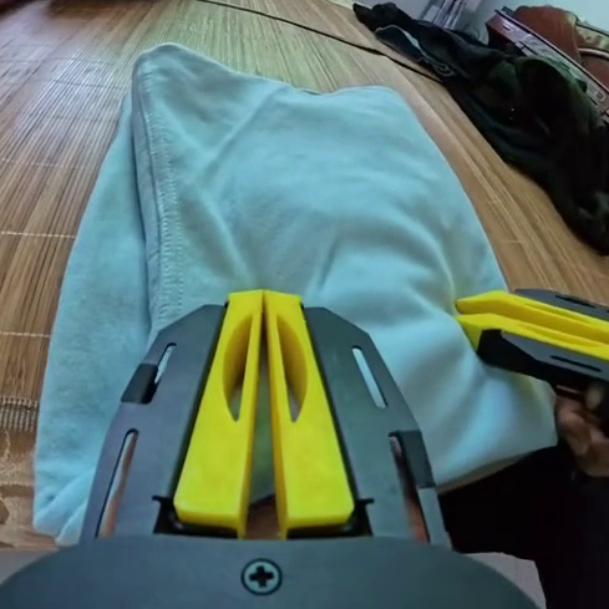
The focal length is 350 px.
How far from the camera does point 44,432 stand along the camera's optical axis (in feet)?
0.52

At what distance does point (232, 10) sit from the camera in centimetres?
87.2

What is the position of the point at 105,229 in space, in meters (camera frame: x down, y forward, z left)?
(-0.060, 0.244, 0.156)

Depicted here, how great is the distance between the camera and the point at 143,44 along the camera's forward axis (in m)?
0.57

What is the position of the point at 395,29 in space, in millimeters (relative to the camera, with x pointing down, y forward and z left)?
(-1187, 1228, -428)

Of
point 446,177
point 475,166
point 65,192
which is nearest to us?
point 65,192

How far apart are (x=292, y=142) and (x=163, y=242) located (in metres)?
0.20

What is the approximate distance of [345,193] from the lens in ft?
1.06

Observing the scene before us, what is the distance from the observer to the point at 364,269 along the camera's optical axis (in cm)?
28.0

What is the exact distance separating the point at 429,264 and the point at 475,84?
1.35 m

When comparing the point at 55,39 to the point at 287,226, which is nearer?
the point at 287,226

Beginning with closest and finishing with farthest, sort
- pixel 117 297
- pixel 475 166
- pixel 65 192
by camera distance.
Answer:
pixel 117 297, pixel 65 192, pixel 475 166

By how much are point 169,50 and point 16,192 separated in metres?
0.24

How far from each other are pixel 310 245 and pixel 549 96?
130.0 centimetres

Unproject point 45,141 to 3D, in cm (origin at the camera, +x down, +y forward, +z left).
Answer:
(-21.1, 33.8, 32.4)

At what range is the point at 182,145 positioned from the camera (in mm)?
292

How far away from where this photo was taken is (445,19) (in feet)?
9.50

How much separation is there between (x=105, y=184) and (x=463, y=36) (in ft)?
5.57

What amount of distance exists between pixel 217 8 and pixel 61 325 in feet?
3.81

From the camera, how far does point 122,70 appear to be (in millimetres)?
482

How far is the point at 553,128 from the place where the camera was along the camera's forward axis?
996mm

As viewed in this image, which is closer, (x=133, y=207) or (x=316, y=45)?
(x=133, y=207)
